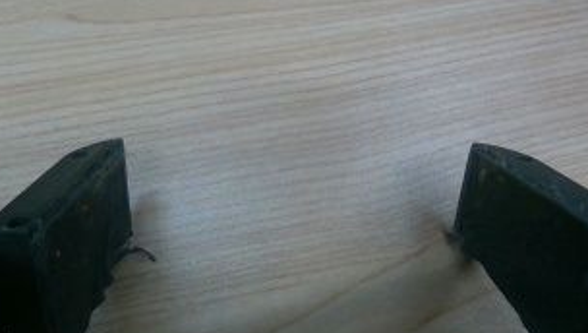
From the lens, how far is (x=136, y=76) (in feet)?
0.385

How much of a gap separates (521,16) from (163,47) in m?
0.115

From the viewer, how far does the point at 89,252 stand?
0.067 metres

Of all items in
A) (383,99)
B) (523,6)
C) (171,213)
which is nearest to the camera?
(171,213)

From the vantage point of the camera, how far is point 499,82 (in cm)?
12.9

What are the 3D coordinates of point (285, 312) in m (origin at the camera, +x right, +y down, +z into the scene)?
(-0.002, 0.033, 0.096)

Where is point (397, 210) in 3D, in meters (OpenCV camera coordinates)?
(0.026, 0.011, 0.109)

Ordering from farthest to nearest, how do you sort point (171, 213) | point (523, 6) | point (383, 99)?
1. point (523, 6)
2. point (383, 99)
3. point (171, 213)

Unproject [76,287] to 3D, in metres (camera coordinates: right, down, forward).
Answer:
(-0.034, 0.019, 0.063)

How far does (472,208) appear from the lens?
0.280 feet

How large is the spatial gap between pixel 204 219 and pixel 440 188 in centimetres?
6.1

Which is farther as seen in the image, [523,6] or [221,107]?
[523,6]

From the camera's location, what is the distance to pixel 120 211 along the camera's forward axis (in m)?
0.083

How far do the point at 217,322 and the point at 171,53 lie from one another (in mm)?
77

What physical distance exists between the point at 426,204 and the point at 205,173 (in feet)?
0.187

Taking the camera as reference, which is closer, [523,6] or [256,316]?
[256,316]

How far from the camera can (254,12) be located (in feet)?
0.432

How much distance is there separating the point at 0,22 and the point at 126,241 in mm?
85

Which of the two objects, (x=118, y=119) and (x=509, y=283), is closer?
(x=509, y=283)

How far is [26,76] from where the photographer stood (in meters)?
0.114

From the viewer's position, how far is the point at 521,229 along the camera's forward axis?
0.072m

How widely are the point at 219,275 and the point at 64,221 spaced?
0.045 m

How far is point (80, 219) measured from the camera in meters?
0.063
